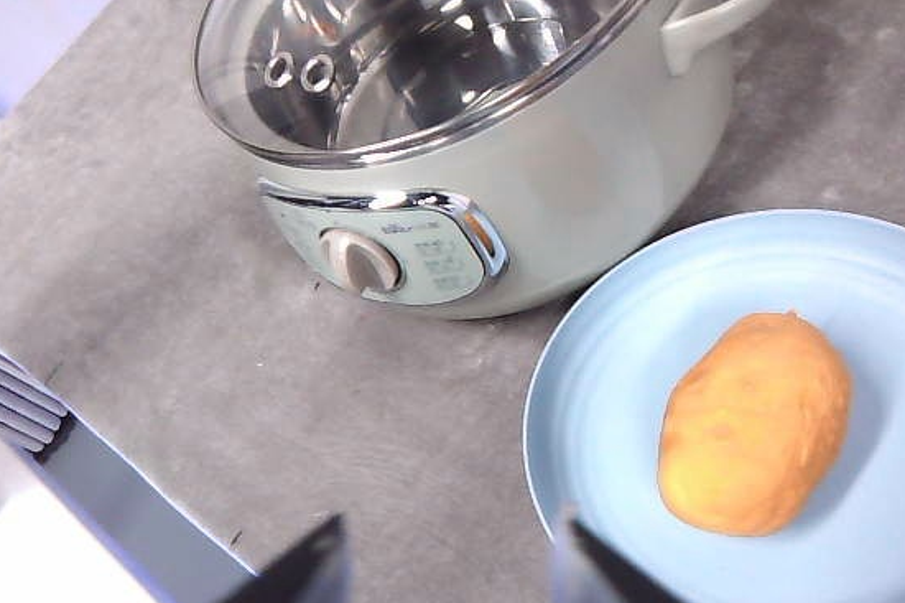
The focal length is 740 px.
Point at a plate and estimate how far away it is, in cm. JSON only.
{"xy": [603, 394], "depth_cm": 34.8}
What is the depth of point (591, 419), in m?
0.344
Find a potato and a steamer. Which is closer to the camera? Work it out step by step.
Potato: at (757, 425), depth ≈ 26.4 cm
Steamer: at (571, 180), depth ≈ 30.5 cm
Depths: 26.4 < 30.5
Closer to the camera: potato
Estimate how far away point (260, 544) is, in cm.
39.0
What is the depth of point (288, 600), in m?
0.096
